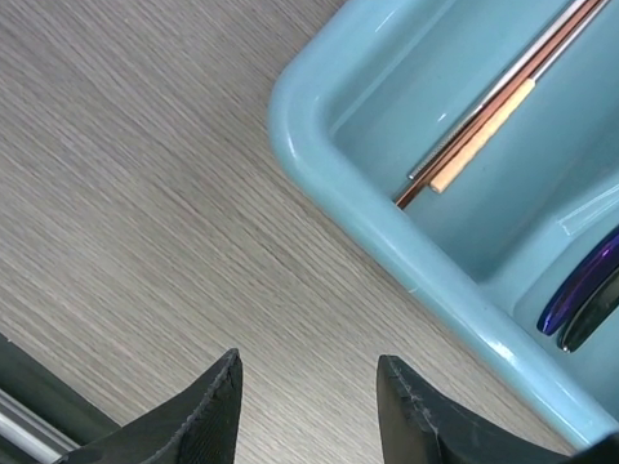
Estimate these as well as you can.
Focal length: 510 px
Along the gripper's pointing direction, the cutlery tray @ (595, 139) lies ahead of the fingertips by 6.7in.
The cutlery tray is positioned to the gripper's right.
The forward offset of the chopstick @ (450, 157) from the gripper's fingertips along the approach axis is 6.2in.
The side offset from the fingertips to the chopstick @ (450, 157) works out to 2.9in to the right.
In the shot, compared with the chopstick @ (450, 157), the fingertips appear lower.
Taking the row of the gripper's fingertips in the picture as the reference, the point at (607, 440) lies below it.
